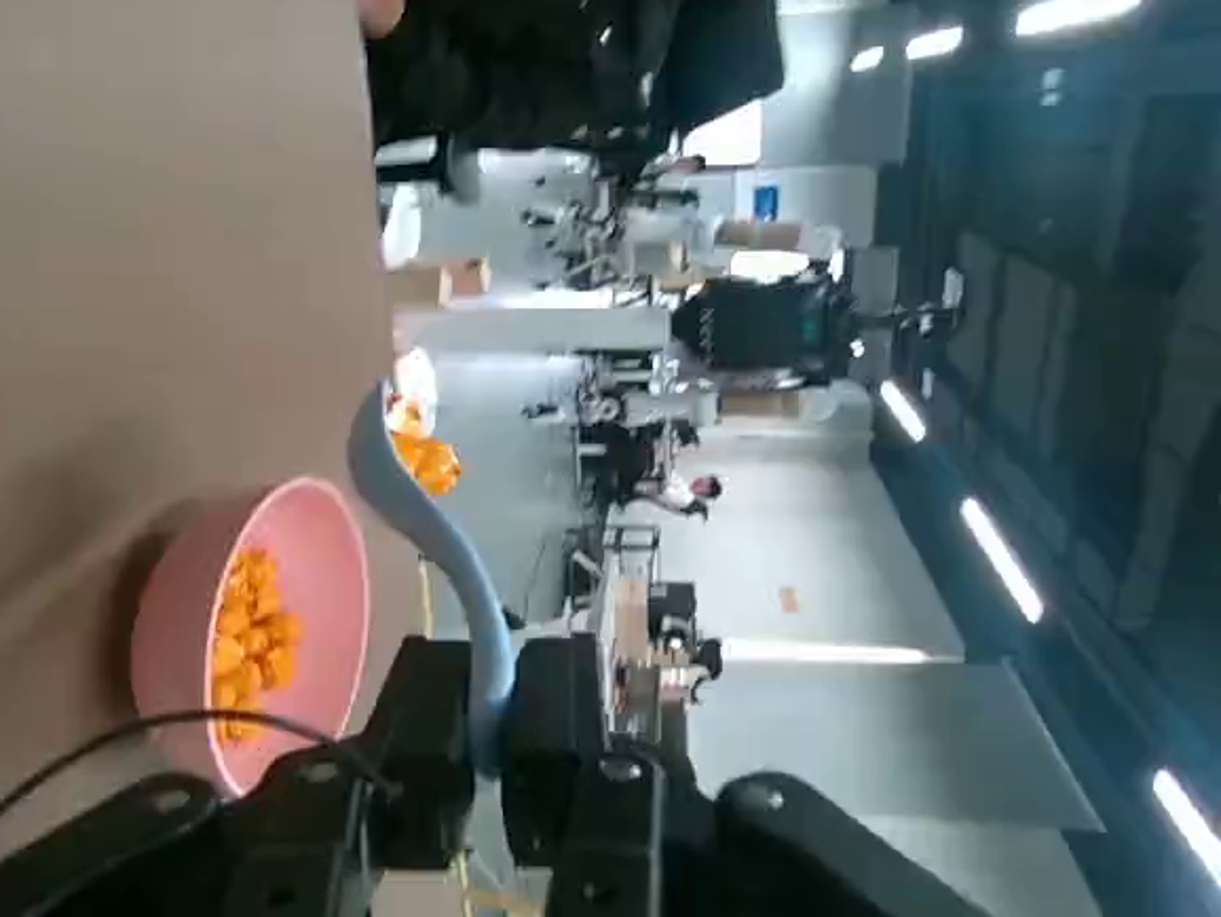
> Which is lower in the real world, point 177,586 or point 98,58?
Point 98,58.
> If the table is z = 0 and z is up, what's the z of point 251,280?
0.000 m.
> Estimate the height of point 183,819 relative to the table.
0.164 m.
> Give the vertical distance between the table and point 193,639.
0.047 m.
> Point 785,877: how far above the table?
0.230 m.
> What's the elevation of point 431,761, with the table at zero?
0.186 m.
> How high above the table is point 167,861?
0.163 m.
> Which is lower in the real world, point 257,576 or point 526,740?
Point 257,576.
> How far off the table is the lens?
0.220 m.
